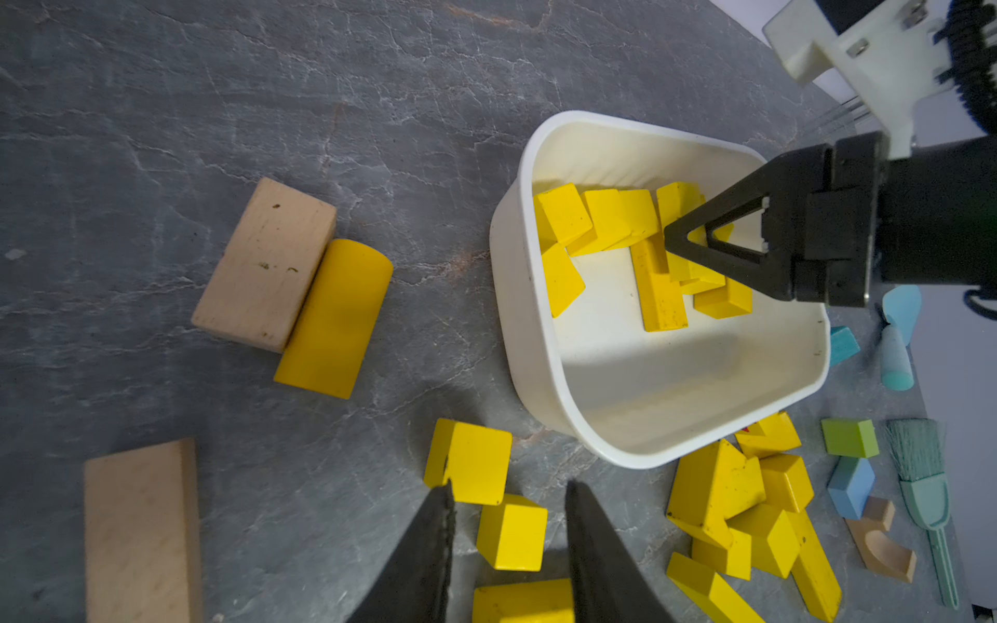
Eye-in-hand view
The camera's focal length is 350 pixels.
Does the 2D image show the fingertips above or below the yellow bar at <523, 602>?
above
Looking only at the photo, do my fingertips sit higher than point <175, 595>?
yes
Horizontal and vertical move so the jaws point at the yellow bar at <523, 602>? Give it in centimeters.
0.9 right, 9.8 down
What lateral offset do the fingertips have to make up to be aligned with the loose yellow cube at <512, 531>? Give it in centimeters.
0.4 right
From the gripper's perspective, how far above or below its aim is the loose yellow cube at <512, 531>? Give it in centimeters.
7.1 down
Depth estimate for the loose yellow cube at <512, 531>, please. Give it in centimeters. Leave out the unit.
16.1
